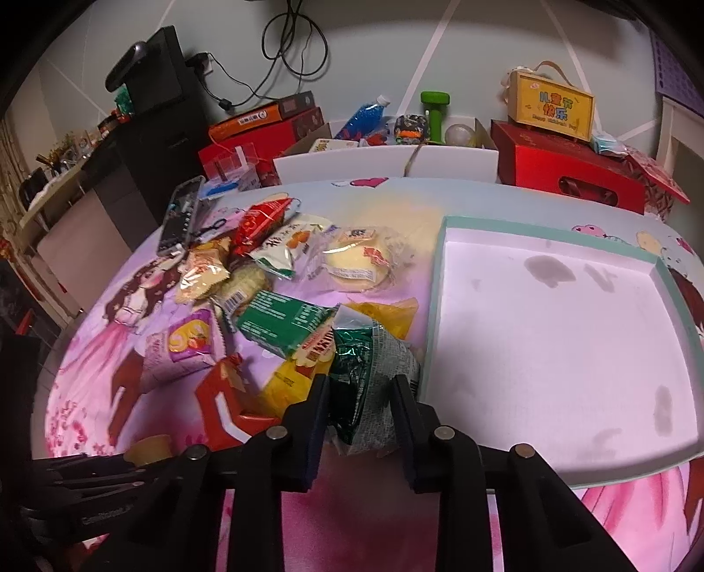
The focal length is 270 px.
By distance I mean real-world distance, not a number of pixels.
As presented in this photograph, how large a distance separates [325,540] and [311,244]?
9.23 inches

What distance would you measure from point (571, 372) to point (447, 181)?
12.55 inches

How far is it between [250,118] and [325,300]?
576 millimetres

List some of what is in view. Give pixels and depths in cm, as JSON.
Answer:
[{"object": "green-and-silver foil bag", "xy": [374, 383], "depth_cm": 11.6}, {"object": "phone", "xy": [181, 216], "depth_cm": 38.3}]

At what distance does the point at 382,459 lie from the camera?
0.483ft

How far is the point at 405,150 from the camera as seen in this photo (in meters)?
0.382

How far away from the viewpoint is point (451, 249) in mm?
254

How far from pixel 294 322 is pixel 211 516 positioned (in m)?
0.156

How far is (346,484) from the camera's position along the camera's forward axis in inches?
5.51

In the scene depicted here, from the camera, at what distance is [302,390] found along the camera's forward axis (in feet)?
0.473

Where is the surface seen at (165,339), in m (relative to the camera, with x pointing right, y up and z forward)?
(-0.167, -0.026, 0.193)

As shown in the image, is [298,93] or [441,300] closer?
[441,300]

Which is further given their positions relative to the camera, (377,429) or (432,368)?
(432,368)

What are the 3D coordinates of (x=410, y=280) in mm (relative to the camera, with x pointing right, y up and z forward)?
(48, 26, 238)

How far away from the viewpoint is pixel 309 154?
0.431 m

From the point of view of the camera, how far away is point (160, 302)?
285 mm

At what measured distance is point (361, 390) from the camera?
112 millimetres

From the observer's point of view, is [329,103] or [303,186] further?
[329,103]
